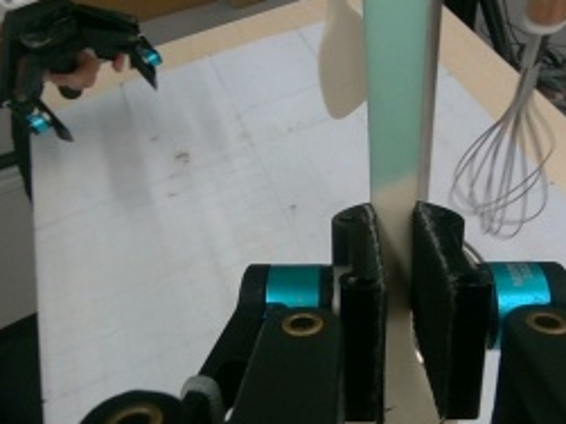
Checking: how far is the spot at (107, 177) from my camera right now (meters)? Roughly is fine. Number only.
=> 0.58
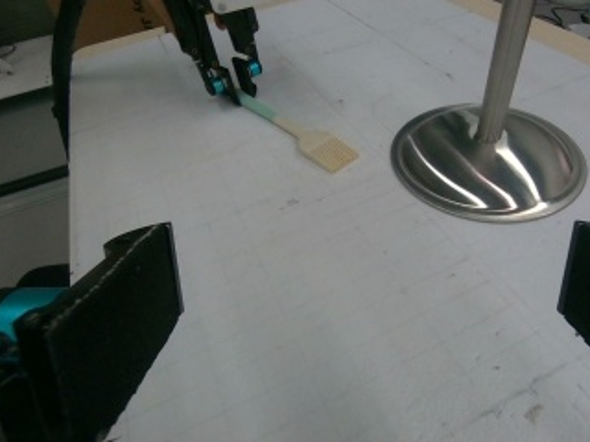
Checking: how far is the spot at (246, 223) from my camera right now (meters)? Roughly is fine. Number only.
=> 0.30
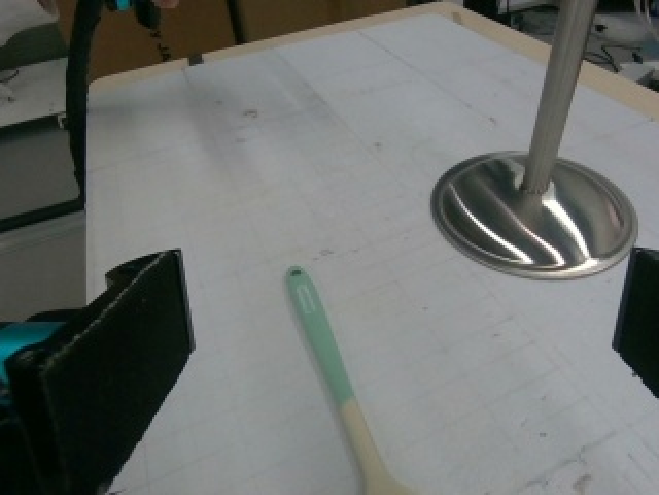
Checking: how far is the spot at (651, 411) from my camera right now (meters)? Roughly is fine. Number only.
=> 0.21
